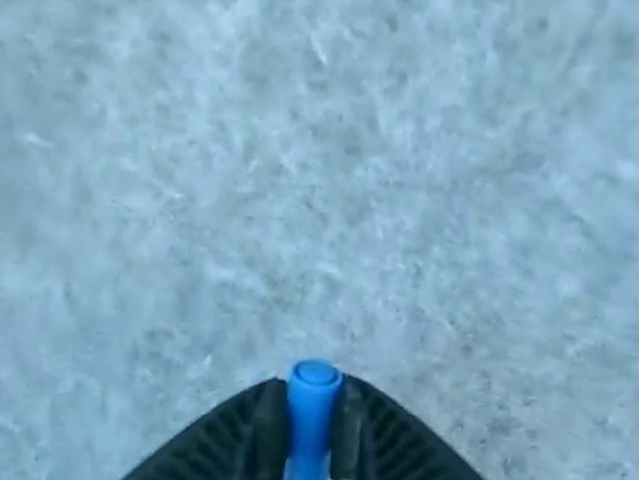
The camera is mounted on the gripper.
- I need the actual distance from point (261, 158) to point (379, 366), not the on-screen one. Reply in plain English.
- The distance is about 6.0 cm.
- Which is at less depth: point (420, 130) or point (388, 457)? Reply in plain English.
- I'd say point (388, 457).
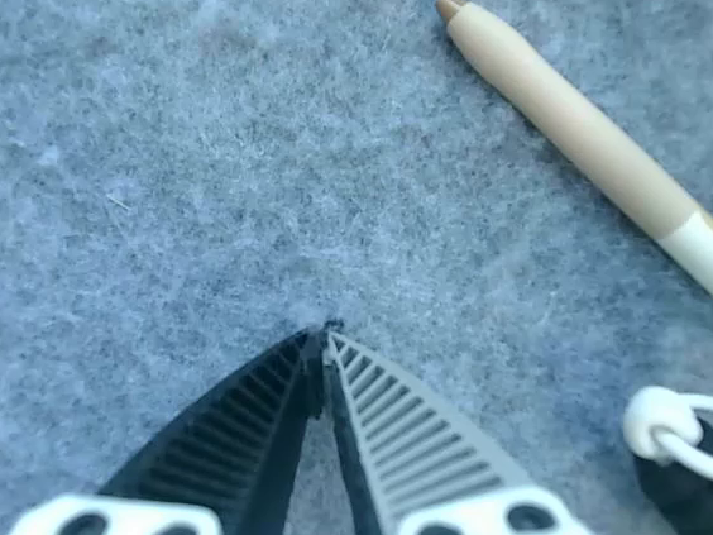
- I need the actual distance from point (199, 391) to point (211, 71), not the on-screen one. Reply in plain English.
- The distance is about 7.2 cm.
- Which is at less depth: point (199, 391) or point (420, 512)? Reply in plain English.
- I'd say point (420, 512).
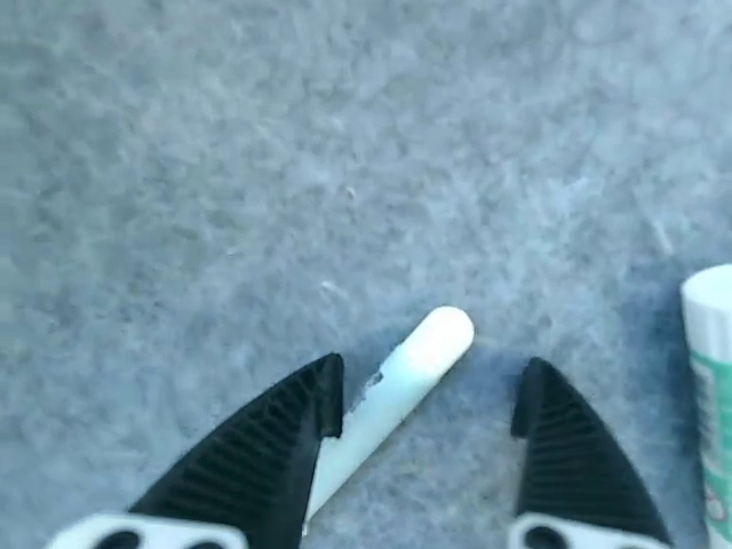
- I need the actual distance from point (532, 221) to point (710, 252), not the on-screen one. Reply in plain English.
- The distance is about 3.7 cm.
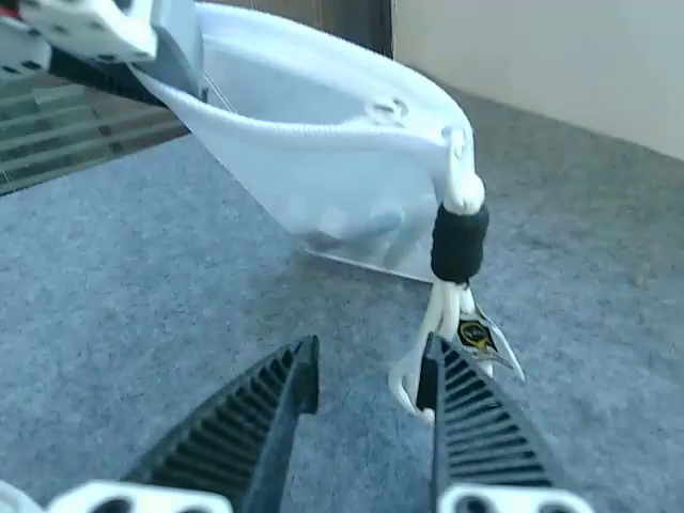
- I need the actual distance from point (255, 432) to point (481, 121), not the on-screen one. Reply in plain English.
- The distance is about 51.9 cm.
